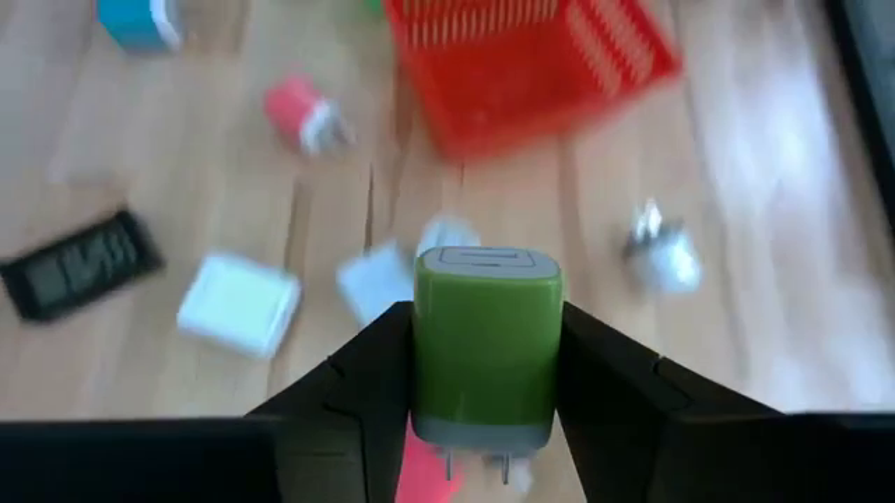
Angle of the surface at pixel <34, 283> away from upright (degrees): 88
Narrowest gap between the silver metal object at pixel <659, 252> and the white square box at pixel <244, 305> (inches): 7.4
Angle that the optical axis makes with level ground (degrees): 73
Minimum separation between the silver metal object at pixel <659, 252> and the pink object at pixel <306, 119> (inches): 7.1
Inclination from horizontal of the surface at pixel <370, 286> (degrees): 9
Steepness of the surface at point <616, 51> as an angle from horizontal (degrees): 79
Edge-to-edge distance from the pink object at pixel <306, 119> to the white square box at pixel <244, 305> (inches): 2.6
